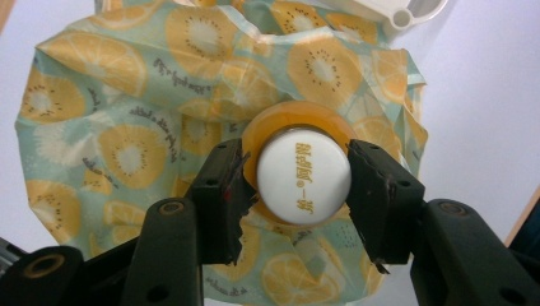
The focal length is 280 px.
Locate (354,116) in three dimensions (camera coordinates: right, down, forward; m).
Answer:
(0.055, -0.024, 0.179)

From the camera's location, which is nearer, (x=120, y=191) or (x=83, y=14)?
(x=120, y=191)

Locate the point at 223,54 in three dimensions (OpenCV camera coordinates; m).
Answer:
(-0.029, -0.061, 0.170)

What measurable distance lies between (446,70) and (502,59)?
47mm

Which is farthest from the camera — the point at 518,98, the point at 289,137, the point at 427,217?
the point at 518,98

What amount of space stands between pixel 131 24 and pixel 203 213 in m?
0.141

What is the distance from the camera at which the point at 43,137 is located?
0.563 ft

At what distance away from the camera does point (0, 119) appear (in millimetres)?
267

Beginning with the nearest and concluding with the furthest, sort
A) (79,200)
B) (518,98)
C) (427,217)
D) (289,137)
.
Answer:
1. (427,217)
2. (289,137)
3. (79,200)
4. (518,98)

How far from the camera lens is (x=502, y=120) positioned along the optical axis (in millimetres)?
239

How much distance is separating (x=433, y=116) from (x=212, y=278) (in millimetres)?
225

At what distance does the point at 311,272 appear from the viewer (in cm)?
16.4

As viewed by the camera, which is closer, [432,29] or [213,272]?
[213,272]

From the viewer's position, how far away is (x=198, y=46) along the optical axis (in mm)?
168

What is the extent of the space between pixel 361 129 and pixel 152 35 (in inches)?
5.59

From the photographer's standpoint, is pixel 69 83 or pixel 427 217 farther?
pixel 69 83

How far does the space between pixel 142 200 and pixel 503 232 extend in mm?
306

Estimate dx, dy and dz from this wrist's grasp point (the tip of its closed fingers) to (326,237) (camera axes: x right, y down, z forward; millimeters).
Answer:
(29, 50, 73)

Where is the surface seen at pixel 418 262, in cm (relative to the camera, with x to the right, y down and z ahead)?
(3.9, 2.8, 7.2)

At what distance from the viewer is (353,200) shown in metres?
0.095

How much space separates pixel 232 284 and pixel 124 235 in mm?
96

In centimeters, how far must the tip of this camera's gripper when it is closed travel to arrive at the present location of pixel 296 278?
8.4

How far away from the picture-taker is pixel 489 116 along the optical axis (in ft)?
0.785

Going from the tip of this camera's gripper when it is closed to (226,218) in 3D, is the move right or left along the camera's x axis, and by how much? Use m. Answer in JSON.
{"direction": "left", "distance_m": 0.022}

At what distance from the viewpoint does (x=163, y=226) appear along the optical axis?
65 millimetres

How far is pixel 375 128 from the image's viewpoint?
180 millimetres

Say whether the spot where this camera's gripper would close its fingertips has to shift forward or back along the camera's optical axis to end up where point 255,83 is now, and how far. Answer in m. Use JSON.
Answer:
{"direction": "forward", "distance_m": 0.057}
